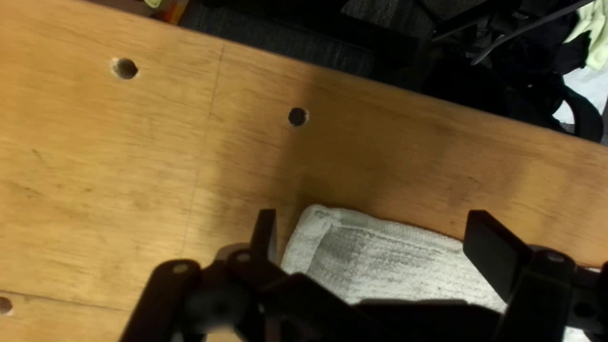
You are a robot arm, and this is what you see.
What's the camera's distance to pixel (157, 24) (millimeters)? 157 mm
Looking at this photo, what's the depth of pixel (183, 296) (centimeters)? 9.5 cm
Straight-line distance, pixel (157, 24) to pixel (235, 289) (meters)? 0.120 m
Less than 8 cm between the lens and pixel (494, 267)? Nope
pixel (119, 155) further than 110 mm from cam Yep
